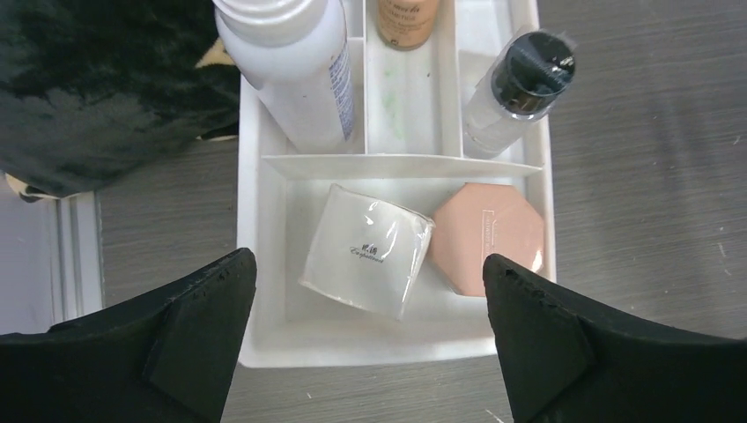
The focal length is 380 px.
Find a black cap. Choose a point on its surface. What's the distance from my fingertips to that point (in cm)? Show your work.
Where the fingertips would meet: at (366, 259), depth ≈ 14.9 cm
Black cap: at (533, 74), depth ≈ 15.6 cm
Ahead = object depth - fingertip depth = 15.6 - 14.9 = 0.7 cm
Right of the fingertips ≈ 6.8 cm
Down from the fingertips ≈ -7.5 cm
Total distance = √(ahead² + right² + down²) = √(0.7² + 6.8² + (-7.5)²) = 10.1 cm
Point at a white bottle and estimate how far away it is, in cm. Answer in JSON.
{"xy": [284, 35], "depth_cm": 11.9}
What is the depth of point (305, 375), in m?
0.42
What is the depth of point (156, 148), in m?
0.38
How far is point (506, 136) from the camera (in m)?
0.20
